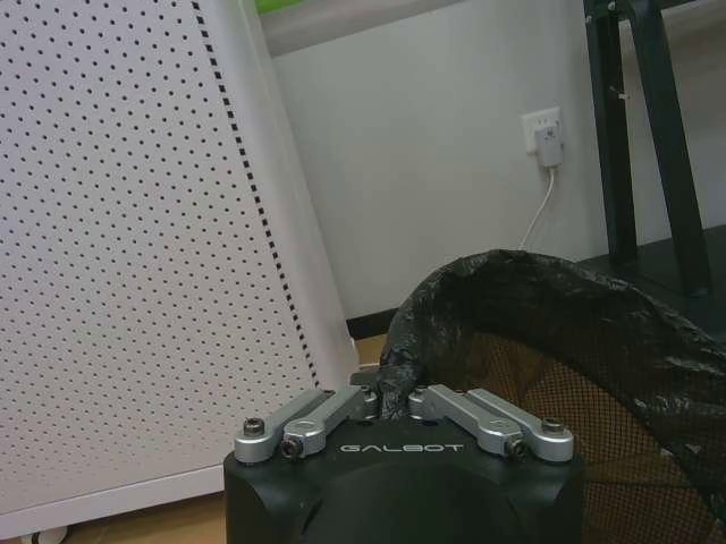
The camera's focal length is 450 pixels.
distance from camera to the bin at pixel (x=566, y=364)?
28.5 centimeters
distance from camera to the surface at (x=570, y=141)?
100.7 centimeters
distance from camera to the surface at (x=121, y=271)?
54.3 centimeters
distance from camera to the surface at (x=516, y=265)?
26.6 centimeters
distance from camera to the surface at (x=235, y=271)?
54.6 centimeters
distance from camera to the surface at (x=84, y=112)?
49.1 centimeters
